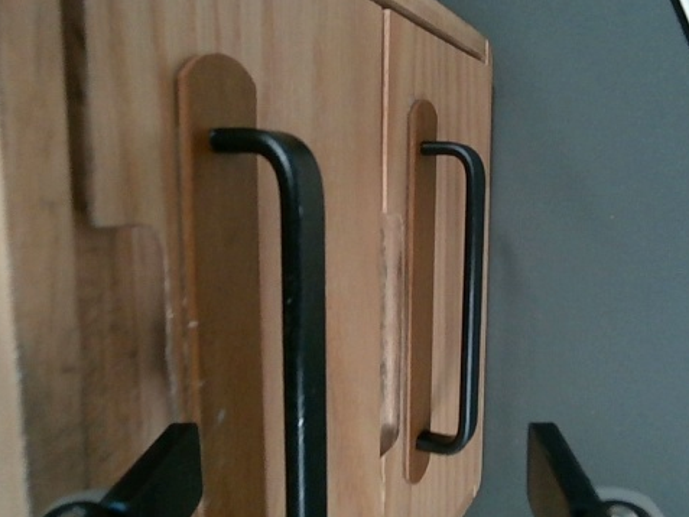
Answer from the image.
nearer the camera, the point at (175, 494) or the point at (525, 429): point at (175, 494)
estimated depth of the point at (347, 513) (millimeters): 262
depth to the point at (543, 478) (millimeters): 118
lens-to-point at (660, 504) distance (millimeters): 377
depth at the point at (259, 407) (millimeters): 196
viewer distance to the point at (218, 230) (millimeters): 176
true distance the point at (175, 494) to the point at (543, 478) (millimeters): 82
